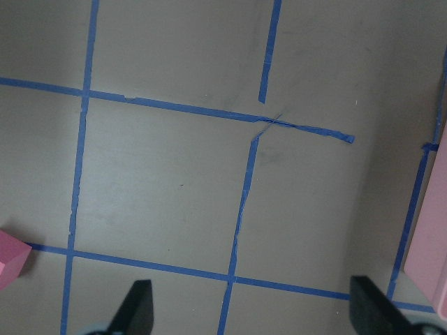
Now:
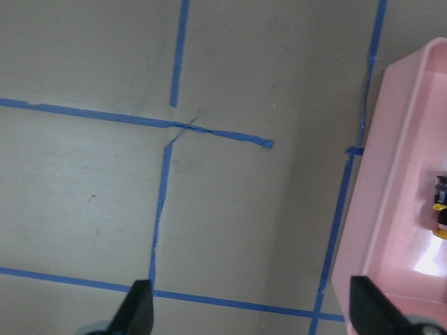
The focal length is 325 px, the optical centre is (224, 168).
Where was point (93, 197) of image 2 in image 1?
[181, 186]
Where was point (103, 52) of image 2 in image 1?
[199, 52]
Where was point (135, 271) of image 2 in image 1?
[216, 258]
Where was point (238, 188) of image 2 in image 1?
[319, 180]
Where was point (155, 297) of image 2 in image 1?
[234, 283]
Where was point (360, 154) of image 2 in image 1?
[435, 150]
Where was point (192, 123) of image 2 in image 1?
[278, 118]
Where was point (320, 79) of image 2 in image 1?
[399, 79]
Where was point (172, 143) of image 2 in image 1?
[258, 136]
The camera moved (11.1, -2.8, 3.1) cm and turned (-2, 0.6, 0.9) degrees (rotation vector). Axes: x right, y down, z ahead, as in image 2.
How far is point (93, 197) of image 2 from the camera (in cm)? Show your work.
In image 1: (181, 186)
Lens distortion: small
With the camera's turn undone = (181, 186) rotated by (2, -0.6, -0.9) degrees = (178, 175)
Parallax in x = 178 − 93 = 85 px
Pixels from centre = 178 − 224 = -46 px
Depth = (focal length × move right − pixels from centre × move ahead) ÷ parallax = (325 × 11.1 − (-46) × 3.1) ÷ 85 = (3607.5 − (-142.6)) ÷ 85 = 3750.1 ÷ 85 = 44.1 cm
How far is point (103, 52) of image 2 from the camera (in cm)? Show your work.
In image 1: (199, 52)
Lens distortion: small
With the camera's turn undone = (199, 52) rotated by (2, -0.6, -0.9) degrees = (193, 39)
Parallax in x = 193 − 103 = 90 px
Pixels from centre = 193 − 224 = -31 px
Depth = (focal length × move right − pixels from centre × move ahead) ÷ parallax = (325 × 11.1 − (-31) × 3.1) ÷ 90 = (3607.5 − (-96.1)) ÷ 90 = 3703.6 ÷ 90 = 41.2 cm
